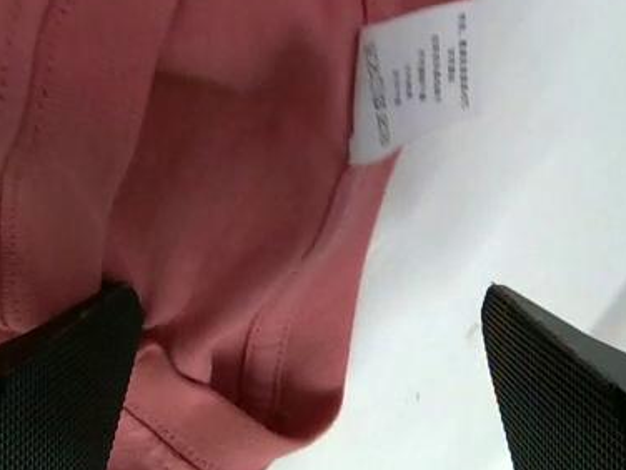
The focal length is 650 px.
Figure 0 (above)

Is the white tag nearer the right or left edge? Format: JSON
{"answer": "right"}
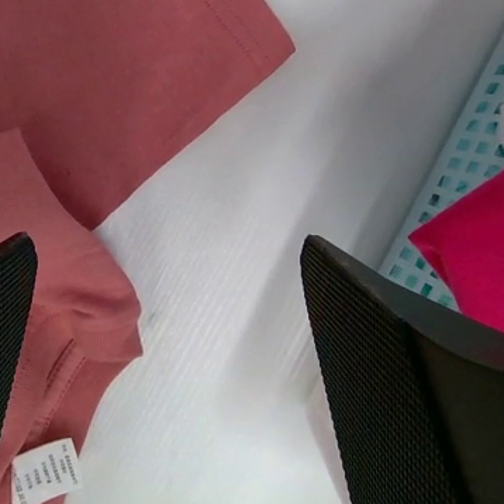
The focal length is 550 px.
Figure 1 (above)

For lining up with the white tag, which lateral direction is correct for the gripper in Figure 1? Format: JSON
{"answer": "left"}
